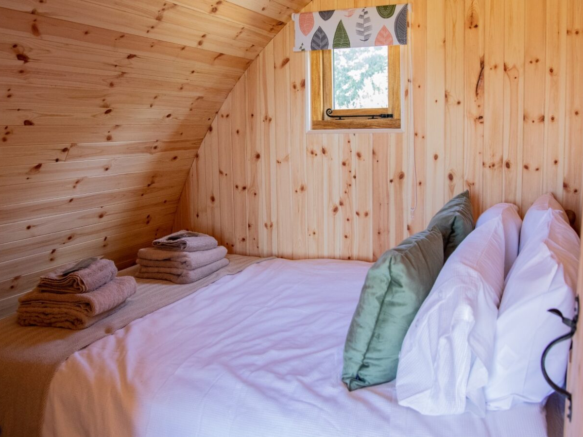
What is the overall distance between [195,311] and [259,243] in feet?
4.02

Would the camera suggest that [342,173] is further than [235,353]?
Yes

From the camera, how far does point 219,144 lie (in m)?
3.73

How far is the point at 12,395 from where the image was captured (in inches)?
77.3

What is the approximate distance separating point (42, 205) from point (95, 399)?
4.01ft

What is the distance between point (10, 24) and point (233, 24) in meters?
1.24

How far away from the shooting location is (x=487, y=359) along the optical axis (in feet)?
5.06

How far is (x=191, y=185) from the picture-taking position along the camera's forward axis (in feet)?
12.6

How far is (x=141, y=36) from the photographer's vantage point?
253cm

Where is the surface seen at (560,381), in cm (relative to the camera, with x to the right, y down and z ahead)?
(63, 38, 150)

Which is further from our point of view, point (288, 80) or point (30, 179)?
point (288, 80)

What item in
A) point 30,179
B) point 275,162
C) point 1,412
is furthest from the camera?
point 275,162

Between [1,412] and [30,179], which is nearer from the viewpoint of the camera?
[1,412]

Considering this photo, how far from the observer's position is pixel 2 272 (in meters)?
2.83

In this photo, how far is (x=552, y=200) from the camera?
9.00 feet

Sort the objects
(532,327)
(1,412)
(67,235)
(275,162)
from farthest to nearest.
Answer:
(275,162), (67,235), (1,412), (532,327)

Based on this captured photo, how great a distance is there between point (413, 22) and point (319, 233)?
1.23m

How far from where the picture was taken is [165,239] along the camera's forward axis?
3.14m

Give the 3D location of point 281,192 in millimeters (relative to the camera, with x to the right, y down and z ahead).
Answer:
(-61, -153, 3648)

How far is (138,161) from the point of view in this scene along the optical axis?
3.24 m

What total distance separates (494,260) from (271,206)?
1.93 metres

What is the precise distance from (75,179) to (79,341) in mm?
937

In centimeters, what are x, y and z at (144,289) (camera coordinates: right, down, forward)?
(-67, 33, 288)
